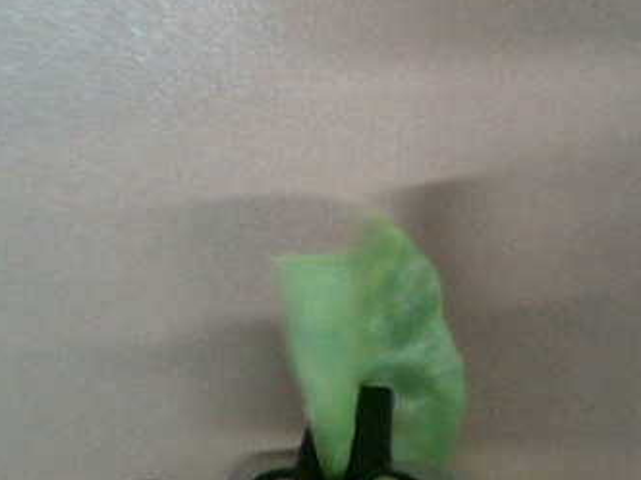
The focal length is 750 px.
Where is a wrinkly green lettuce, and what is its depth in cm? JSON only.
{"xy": [365, 324], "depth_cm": 14.6}
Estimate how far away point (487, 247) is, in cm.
15.6
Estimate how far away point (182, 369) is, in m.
0.16
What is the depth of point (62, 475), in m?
0.17
